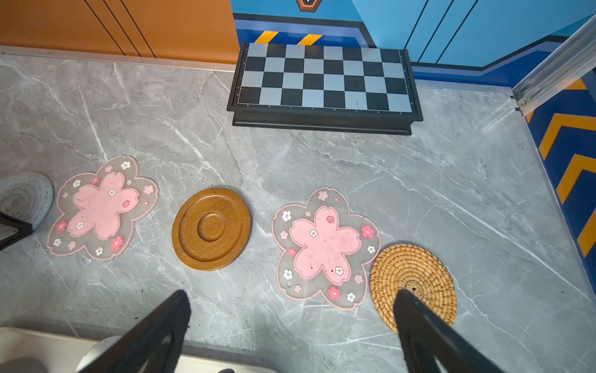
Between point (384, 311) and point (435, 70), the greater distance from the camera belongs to point (435, 70).
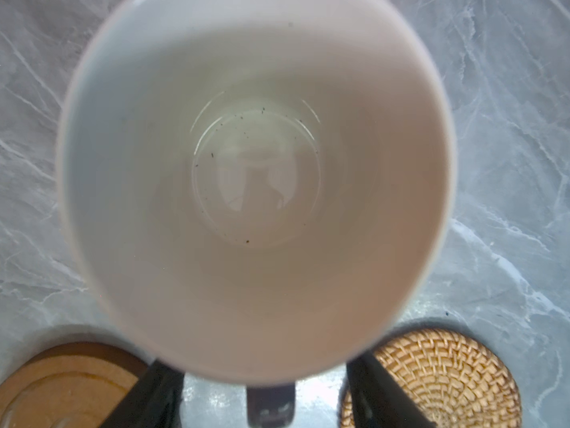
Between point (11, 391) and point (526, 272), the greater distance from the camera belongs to point (526, 272).
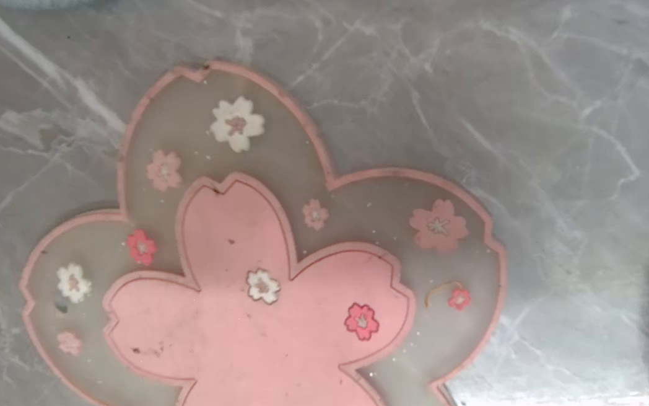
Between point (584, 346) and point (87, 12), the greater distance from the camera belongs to point (87, 12).
